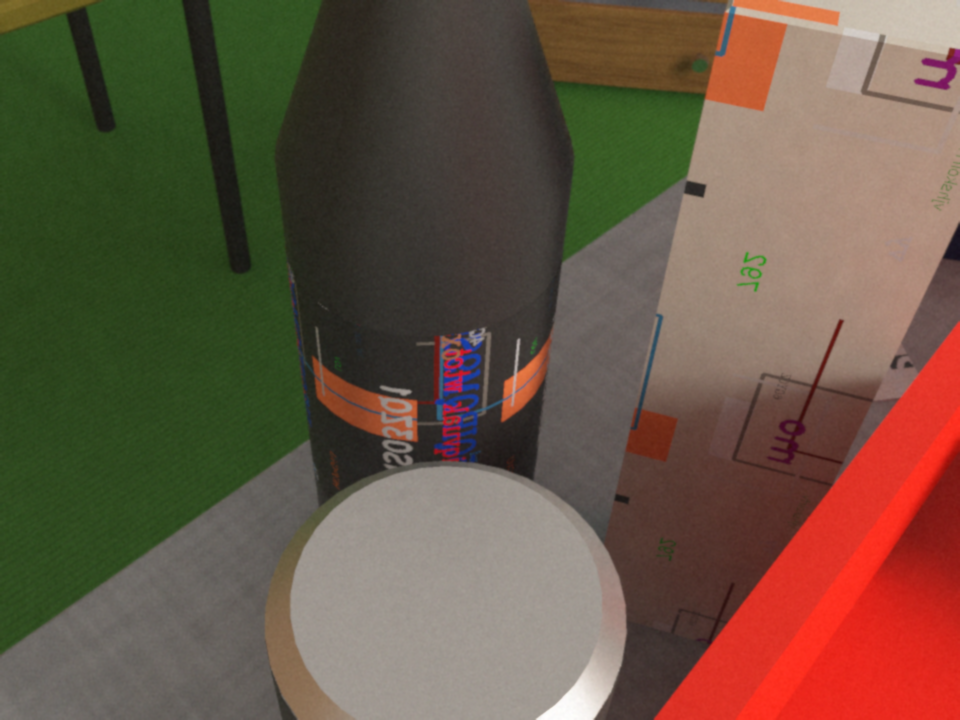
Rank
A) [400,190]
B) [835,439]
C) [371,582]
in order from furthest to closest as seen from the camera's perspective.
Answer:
[835,439]
[400,190]
[371,582]

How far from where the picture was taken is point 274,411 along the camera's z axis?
129.5 cm

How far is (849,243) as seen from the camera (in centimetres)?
19.2

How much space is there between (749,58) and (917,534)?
0.661 ft

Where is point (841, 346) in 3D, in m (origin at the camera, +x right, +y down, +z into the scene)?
(0.069, -0.003, 0.210)

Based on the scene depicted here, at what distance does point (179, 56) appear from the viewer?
1772 mm

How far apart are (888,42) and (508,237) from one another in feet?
0.240

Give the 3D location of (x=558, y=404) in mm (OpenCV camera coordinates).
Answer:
(26, 14, 357)

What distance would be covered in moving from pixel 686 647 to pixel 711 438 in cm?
8.7

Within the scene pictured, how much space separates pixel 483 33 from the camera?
18.5 centimetres

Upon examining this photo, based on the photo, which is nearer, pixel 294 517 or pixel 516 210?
pixel 516 210

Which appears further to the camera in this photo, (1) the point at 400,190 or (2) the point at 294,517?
(2) the point at 294,517

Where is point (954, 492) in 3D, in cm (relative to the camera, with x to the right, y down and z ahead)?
(14.5, 4.1, 33.6)

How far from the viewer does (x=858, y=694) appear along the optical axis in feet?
0.953

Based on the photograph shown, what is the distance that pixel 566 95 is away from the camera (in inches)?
68.54

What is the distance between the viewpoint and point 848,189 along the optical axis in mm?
184

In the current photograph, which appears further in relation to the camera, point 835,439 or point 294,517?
point 294,517

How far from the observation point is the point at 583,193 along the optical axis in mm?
1582

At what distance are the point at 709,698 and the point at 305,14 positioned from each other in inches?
72.84

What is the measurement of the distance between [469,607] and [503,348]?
81mm

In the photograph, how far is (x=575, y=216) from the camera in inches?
60.94

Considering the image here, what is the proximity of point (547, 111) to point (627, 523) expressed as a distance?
0.370 ft

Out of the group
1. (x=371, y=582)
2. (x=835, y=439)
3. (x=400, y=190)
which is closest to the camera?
(x=371, y=582)
